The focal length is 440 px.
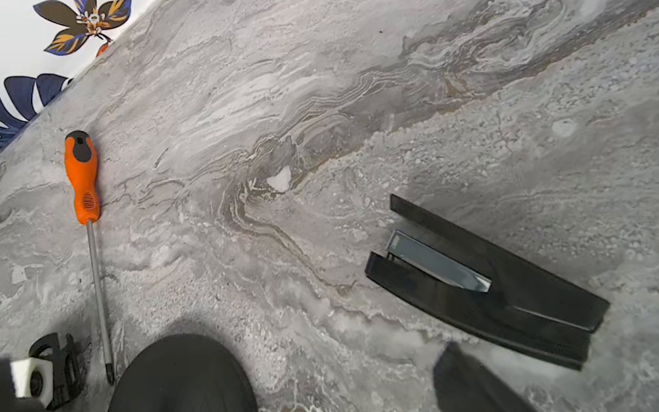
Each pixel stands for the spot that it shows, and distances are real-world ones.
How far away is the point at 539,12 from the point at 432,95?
7.7 centimetres

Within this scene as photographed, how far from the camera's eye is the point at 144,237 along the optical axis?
0.395 meters

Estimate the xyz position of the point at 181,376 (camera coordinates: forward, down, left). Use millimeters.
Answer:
(319, 112, 106)

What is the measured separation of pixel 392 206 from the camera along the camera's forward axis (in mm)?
270

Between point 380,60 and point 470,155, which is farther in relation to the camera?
point 380,60

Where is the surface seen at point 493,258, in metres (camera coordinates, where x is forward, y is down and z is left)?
(0.241, 0.021, -0.075)

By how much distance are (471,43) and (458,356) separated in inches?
9.89

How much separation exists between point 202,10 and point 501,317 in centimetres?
39.8

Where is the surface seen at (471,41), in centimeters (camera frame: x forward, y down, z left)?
(30.9, -10.3, -9.1)

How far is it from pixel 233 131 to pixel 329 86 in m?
0.096

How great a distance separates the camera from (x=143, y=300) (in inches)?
14.74

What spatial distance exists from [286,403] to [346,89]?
8.07 inches

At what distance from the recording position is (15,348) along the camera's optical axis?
0.437 m

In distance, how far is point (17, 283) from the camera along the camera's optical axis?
0.468 metres

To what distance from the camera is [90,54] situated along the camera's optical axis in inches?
22.09

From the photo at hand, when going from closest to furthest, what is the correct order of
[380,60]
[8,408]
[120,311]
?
1. [8,408]
2. [380,60]
3. [120,311]

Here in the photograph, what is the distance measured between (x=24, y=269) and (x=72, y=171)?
137 mm

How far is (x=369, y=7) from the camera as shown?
35.4 cm

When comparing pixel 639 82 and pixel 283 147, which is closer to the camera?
pixel 639 82

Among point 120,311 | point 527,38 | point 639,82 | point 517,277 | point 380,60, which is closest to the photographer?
point 517,277

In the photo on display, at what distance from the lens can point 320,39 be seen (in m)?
0.368

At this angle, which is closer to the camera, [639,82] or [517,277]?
[517,277]

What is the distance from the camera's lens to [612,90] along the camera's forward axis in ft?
0.877
